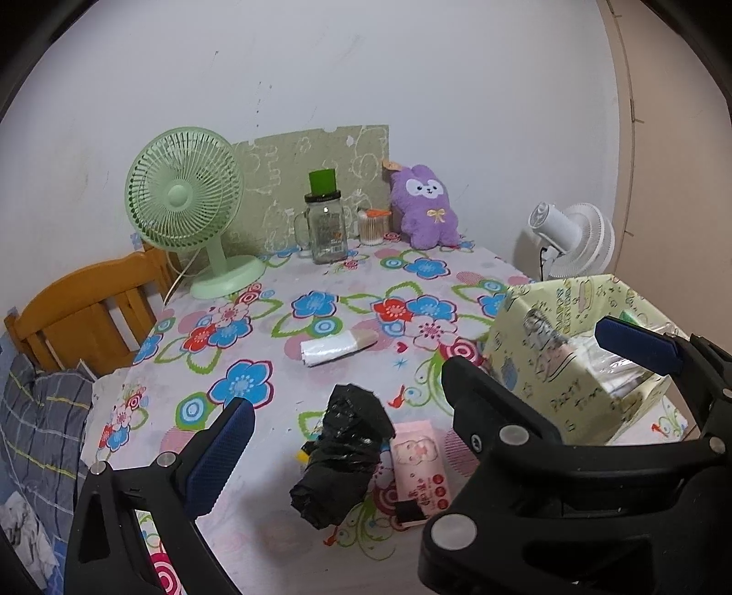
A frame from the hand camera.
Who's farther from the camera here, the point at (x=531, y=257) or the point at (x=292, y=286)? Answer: The point at (x=531, y=257).
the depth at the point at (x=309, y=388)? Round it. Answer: 29 cm.
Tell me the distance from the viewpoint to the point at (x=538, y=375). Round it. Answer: 20 cm.
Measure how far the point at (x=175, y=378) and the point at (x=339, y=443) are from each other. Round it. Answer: 27 cm.
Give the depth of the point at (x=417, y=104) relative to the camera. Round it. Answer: 54 cm.
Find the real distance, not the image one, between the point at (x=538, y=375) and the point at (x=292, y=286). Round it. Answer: 42 cm.
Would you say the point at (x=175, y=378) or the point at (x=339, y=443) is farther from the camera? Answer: The point at (x=175, y=378).
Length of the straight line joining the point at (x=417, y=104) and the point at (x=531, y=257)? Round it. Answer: 67 cm.
